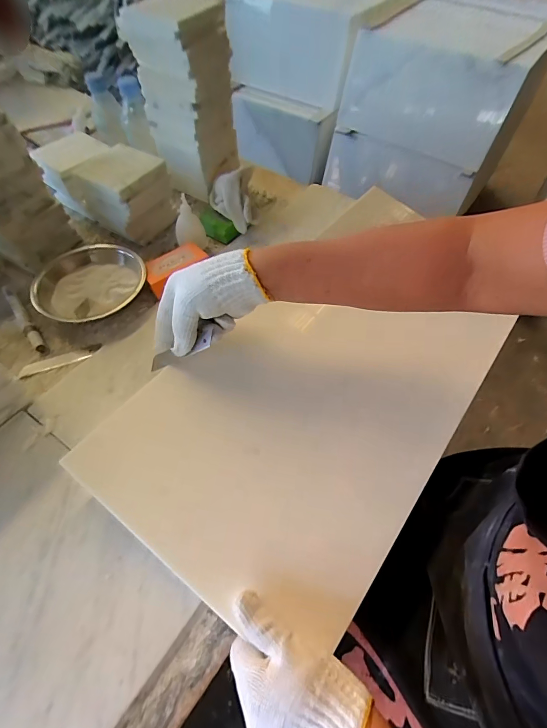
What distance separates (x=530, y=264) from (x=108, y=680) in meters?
0.480

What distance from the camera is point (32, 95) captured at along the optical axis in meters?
1.101

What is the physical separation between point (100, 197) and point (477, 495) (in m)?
0.692

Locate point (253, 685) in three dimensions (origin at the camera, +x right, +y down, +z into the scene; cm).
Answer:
(-1.5, 25.0, 27.7)

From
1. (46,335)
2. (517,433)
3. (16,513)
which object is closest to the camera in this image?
(16,513)

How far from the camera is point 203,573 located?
0.323 m

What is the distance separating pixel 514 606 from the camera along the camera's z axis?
0.239m

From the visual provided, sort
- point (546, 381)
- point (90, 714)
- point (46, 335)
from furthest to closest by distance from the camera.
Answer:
point (546, 381) > point (46, 335) > point (90, 714)

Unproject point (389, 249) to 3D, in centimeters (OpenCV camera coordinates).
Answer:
(10.7, -10.5, 33.2)

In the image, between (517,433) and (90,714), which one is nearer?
(90,714)

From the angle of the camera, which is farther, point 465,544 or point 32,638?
point 465,544

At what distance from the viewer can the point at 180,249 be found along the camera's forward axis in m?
0.550

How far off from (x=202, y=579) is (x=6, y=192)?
55.9 centimetres

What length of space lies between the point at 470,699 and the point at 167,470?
36.5 cm

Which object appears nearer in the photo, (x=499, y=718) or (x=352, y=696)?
(x=352, y=696)

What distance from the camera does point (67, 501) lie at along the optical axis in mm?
369

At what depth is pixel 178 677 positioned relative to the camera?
308 millimetres

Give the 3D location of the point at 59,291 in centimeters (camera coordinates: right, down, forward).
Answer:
(-30.4, -10.3, 52.6)

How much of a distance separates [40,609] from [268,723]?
0.712ft

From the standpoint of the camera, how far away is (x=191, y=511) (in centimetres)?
35.0

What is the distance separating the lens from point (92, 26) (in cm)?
156.1

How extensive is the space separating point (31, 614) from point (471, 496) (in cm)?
50.3

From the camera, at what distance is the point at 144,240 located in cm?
62.1
